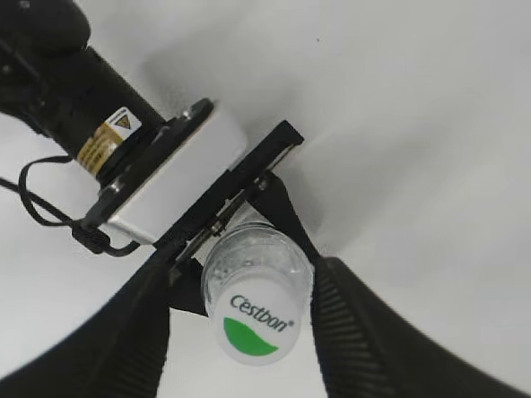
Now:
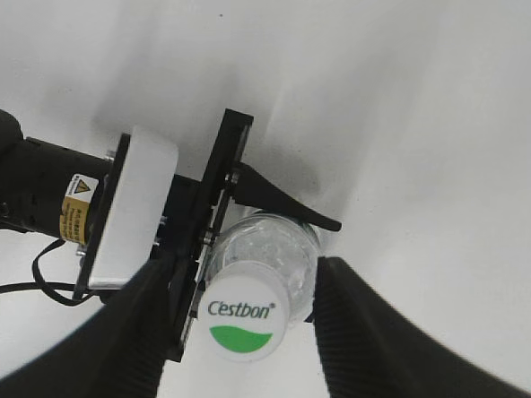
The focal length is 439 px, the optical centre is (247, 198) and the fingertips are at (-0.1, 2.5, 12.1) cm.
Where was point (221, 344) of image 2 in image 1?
[227, 337]
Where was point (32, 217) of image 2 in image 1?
[60, 125]
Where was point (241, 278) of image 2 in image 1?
[273, 286]
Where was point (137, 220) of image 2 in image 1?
[183, 185]
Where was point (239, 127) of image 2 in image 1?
[285, 142]
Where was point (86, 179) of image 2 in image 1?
[131, 117]
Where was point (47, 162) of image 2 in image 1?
[100, 81]
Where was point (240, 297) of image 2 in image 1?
[264, 303]
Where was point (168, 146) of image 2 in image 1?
[242, 135]
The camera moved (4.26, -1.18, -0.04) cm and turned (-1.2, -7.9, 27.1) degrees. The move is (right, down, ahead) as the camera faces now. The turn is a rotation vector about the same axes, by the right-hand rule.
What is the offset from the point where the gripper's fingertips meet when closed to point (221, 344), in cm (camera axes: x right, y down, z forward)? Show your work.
In image 1: (227, 337)
Lens distortion: small
With the camera's turn undone = (227, 337) rotated by (1.2, 7.9, -27.1) degrees = (349, 309)
Parallax in x = 349 - 221 = 128 px
Pixels from centre = 349 - 247 = 102 px
Depth = (focal length * move right - pixels from centre * move ahead) / parallax = (439 * 4.26 - 102 * (-0.04)) / 128 = (1870.14 - (-4.08)) / 128 = 1874.22 / 128 = 14.6 cm
Right of the camera = (x - centre x) * depth / focal length = (221 - 247) * 14.6 / 439 = -0.9 cm
Down from the camera = (y - centre y) * depth / focal length = (344 - 198) * 14.6 / 439 = 4.9 cm
Offset = (right, down, depth) - fingertips = (-0.9, 4.9, 14.6) - (-0.1, 2.5, 12.1) = (-0.8, 2.4, 2.5) cm
Between the fingers? no
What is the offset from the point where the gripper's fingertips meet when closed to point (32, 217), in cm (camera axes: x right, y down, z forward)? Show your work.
In image 1: (60, 125)
Lens distortion: small
With the camera's turn undone = (60, 125) rotated by (1.2, 7.9, -27.1) degrees = (112, 195)
Parallax in x = 112 - 32 = 80 px
Pixels from centre = 112 - 247 = -135 px
Depth = (focal length * move right - pixels from centre * move ahead) / parallax = (439 * 4.26 - (-135) * (-0.04)) / 80 = (1870.14 - 5.4) / 80 = 1864.74 / 80 = 23.3 cm
Right of the camera: about -11.2 cm
Down from the camera: about 1.0 cm
Offset = (right, down, depth) - fingertips = (-11.2, 1.0, 23.3) - (-0.1, 2.5, 12.1) = (-11.1, -1.5, 11.2) cm
Between the fingers? no
